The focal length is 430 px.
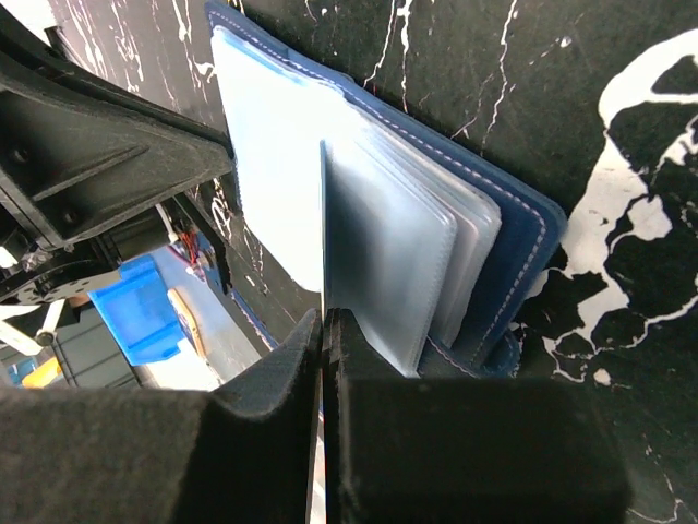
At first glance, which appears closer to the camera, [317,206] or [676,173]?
[676,173]

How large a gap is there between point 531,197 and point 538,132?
0.52 inches

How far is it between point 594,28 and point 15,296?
38.4 centimetres

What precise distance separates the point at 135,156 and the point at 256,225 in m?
0.061

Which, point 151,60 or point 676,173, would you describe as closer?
point 676,173

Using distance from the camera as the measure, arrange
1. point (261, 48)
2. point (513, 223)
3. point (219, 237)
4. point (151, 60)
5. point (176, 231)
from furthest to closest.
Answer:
1. point (176, 231)
2. point (219, 237)
3. point (151, 60)
4. point (261, 48)
5. point (513, 223)

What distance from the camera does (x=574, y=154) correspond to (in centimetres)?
8.5

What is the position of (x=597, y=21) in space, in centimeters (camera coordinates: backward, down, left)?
(-7.1, -4.1, -4.2)

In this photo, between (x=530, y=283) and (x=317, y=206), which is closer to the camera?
(x=530, y=283)

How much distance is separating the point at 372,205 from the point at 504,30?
55mm

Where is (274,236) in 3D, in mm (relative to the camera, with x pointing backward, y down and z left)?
(-200, -14, 35)

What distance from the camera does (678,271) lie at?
0.079 meters

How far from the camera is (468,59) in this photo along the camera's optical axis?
0.094m

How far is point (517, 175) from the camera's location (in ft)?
0.318

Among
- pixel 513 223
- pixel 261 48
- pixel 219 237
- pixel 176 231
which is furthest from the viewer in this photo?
pixel 176 231

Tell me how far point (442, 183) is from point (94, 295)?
0.731m

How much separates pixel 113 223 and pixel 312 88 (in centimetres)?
11.8

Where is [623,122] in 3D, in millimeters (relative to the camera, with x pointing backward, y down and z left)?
(-75, -25, -48)

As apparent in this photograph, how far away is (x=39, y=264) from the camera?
307 millimetres

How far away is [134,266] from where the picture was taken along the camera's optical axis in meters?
0.721

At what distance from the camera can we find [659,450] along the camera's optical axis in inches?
3.92

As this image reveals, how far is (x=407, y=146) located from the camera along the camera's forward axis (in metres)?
0.111

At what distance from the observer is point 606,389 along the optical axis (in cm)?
10.4
